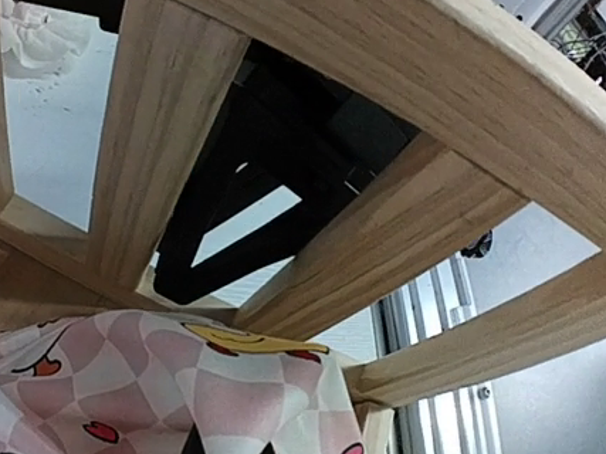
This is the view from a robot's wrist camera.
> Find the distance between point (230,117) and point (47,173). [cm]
26.6 cm
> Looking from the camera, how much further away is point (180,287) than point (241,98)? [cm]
4.2 cm
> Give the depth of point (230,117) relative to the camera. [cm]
13.4 cm
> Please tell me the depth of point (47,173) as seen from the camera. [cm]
33.4 cm
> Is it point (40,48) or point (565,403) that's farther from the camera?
Point (565,403)
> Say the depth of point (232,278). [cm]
17.5 cm
